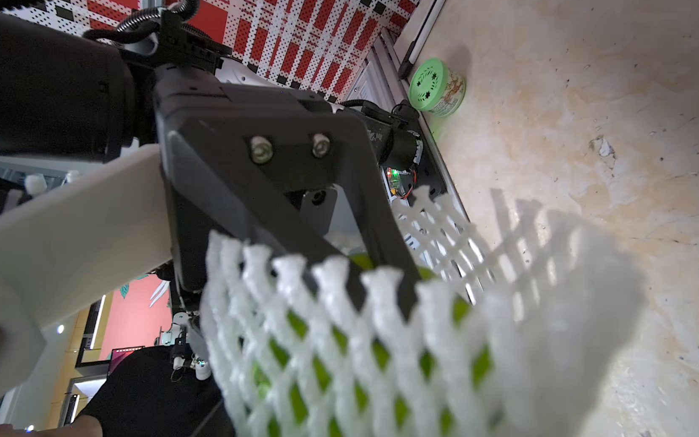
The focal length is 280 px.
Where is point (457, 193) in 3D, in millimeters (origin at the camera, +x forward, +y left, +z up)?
(401, -154, 34)

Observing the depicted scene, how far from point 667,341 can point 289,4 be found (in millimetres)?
694

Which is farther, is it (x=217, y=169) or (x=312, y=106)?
(x=312, y=106)

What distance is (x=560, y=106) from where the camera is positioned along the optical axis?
29.7cm

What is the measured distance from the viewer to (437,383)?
0.150 ft

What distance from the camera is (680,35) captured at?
22.5 centimetres

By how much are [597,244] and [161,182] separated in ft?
1.08

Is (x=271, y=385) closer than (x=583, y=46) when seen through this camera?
Yes

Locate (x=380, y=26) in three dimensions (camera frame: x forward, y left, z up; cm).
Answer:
(61.6, -6.8, 39.1)

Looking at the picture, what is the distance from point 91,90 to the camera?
12.2 cm

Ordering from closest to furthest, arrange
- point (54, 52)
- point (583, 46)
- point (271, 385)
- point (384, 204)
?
point (271, 385) → point (384, 204) → point (54, 52) → point (583, 46)

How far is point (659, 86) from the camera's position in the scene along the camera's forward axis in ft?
0.77

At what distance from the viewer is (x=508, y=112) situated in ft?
1.14

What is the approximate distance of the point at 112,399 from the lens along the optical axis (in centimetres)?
73.5

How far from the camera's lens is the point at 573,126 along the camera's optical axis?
0.933ft

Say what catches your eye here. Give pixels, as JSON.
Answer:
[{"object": "net", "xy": [343, 362]}]

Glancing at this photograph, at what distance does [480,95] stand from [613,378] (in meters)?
0.32

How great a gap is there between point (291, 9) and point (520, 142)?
0.50 meters
